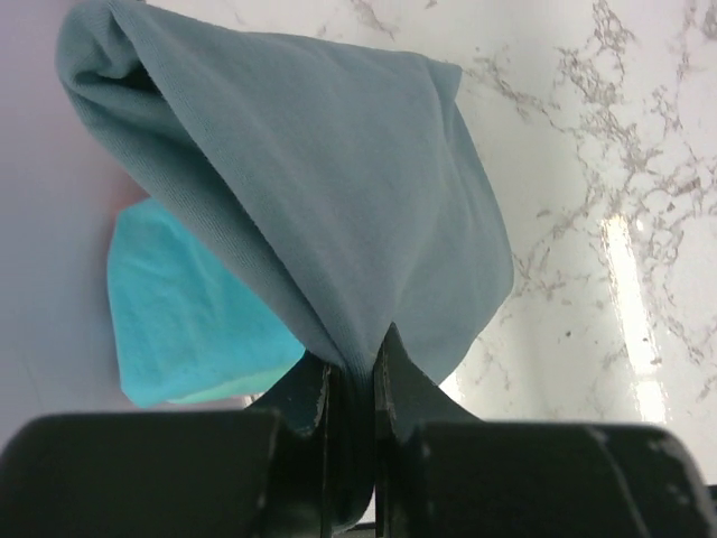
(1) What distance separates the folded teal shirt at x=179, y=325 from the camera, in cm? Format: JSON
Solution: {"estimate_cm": 36.9}
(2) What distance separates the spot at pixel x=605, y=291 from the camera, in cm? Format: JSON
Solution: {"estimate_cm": 42.9}
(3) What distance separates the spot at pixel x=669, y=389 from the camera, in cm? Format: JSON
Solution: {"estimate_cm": 43.2}
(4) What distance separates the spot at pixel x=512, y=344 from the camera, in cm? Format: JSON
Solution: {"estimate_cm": 45.6}
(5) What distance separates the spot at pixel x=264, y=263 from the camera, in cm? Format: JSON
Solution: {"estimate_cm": 10.3}
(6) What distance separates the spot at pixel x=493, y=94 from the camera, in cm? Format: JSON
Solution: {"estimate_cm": 42.0}
